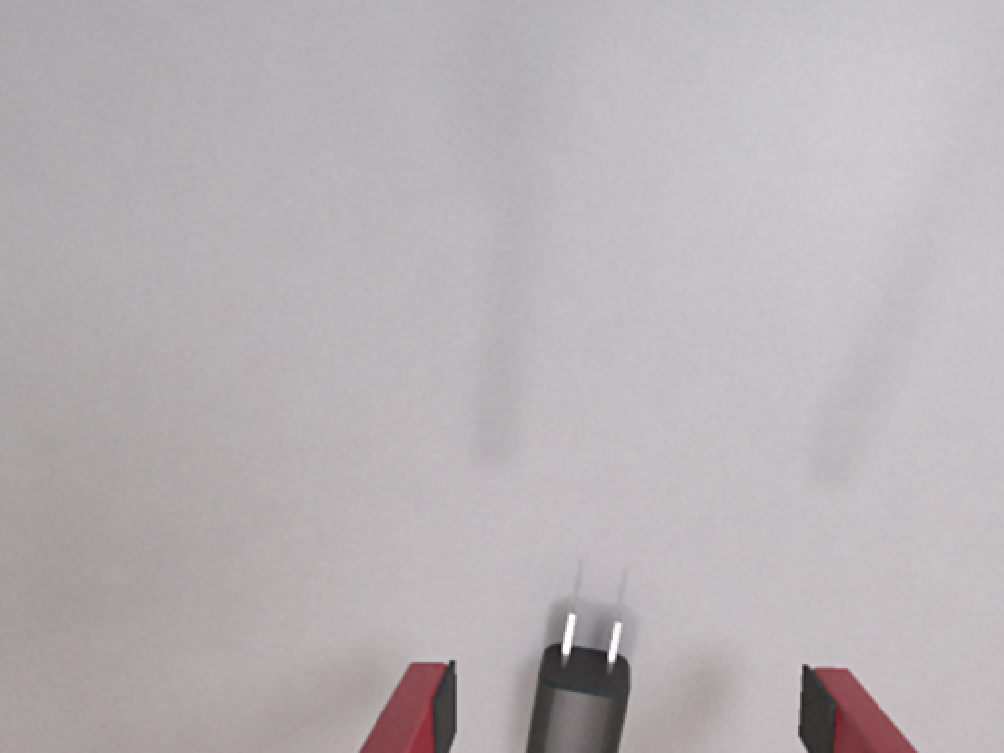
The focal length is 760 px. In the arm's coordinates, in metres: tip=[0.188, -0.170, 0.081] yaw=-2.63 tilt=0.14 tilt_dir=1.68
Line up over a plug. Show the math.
Plug: pixel (576, 728)
Spot straight below the gripper: (629, 589)
Error right in the picture: about -0.013 m
Error up in the picture: about -0.031 m
Picture right, in the arm's axes = (cos(yaw), sin(yaw)) = (cos(-2.63), sin(-2.63)) = (-0.872, -0.490)
Picture up, in the arm's axes = (-sin(yaw), cos(yaw)) = (0.490, -0.872)
Move = error right * picture right + error up * picture up = -0.013 * (-0.872, -0.490) + (-0.031) * (0.490, -0.872) = (-0.004, 0.033) m
New position = tip + move = (0.188, -0.170) + (-0.004, 0.033) = (0.184, -0.137) m
Distance to move = sqrt((-0.004)^2 + 0.033^2) = 0.033 m
Lined up to begin with (within 0.02 m)? 0.033 >= 0.02, so no
